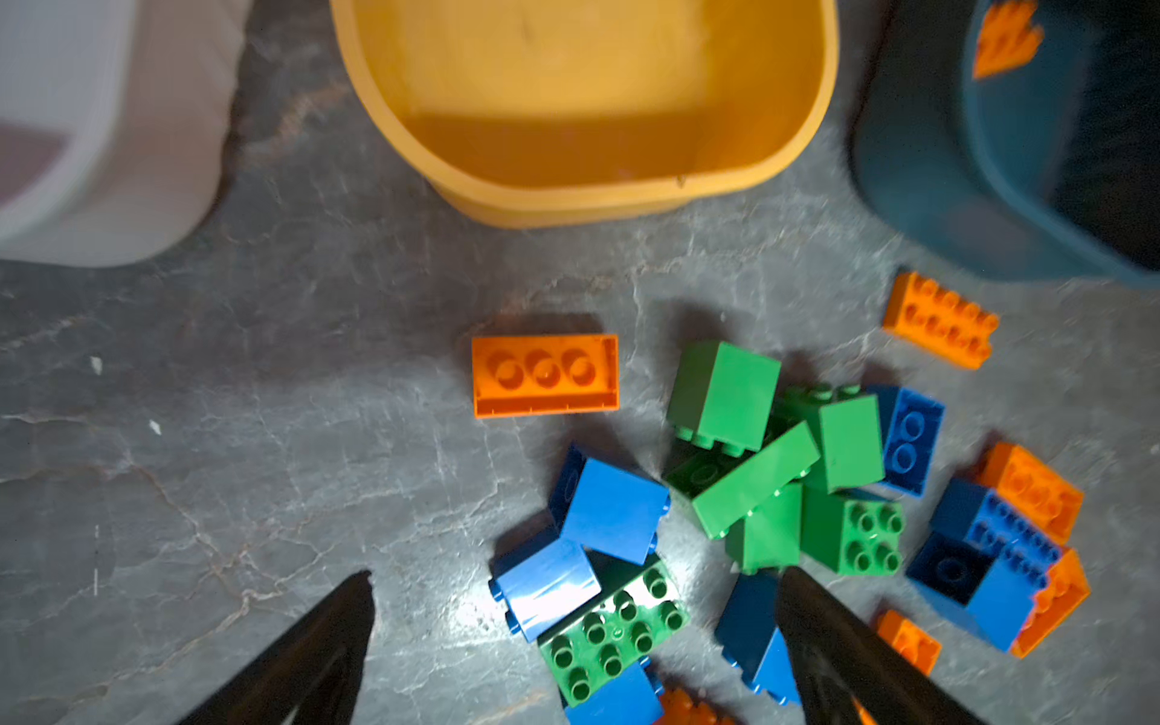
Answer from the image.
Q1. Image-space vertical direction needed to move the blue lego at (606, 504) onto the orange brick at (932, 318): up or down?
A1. up

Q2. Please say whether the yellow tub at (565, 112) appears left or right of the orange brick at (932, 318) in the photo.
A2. left

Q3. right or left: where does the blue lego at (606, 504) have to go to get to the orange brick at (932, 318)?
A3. right

